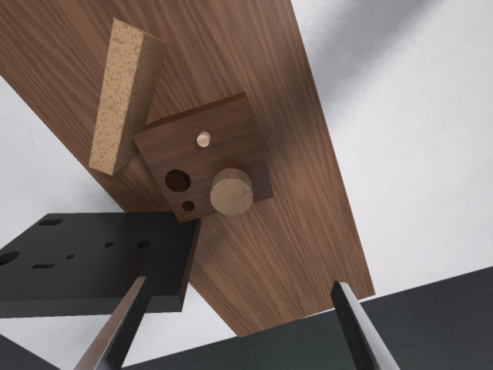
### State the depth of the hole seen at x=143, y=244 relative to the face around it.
0.3 inches

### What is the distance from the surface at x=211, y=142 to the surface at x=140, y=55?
3.0 inches

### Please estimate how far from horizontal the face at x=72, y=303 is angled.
1°

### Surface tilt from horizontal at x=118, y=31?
0°

